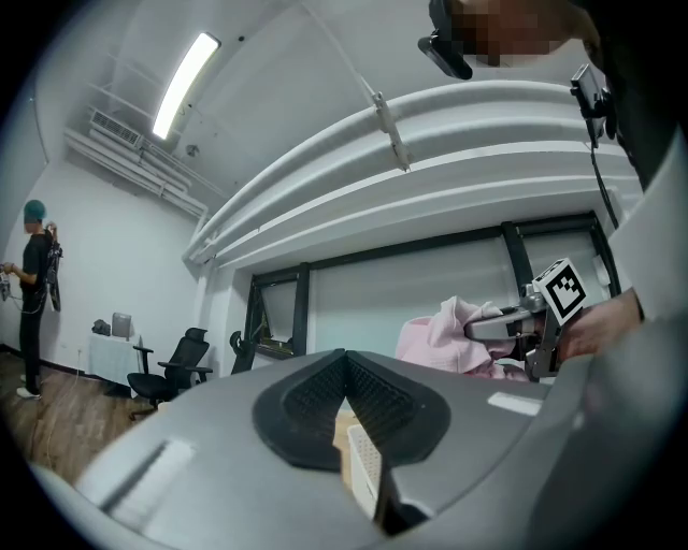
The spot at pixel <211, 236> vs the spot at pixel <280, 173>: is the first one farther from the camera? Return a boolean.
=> True
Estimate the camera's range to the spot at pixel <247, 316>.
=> 6.2 feet
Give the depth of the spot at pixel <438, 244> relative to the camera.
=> 3.5 feet
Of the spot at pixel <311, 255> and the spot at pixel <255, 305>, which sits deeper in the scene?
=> The spot at pixel <255, 305>
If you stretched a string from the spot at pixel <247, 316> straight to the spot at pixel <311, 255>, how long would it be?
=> 4.2 feet
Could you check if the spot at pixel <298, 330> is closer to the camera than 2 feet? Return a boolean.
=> False
